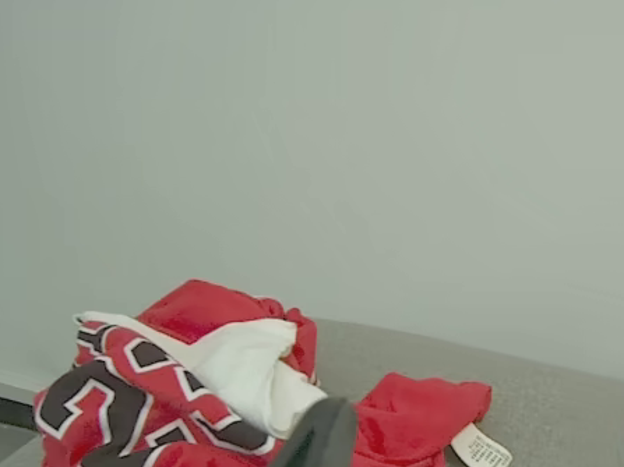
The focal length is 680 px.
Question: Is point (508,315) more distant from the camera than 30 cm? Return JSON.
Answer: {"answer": true}

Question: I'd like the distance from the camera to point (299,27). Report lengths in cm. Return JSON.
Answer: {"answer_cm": 68.2}

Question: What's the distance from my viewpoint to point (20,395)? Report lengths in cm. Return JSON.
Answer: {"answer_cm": 93.5}

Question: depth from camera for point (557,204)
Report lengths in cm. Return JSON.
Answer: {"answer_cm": 61.7}

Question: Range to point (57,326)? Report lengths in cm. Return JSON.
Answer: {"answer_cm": 88.2}

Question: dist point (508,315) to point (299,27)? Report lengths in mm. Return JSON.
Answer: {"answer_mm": 330}

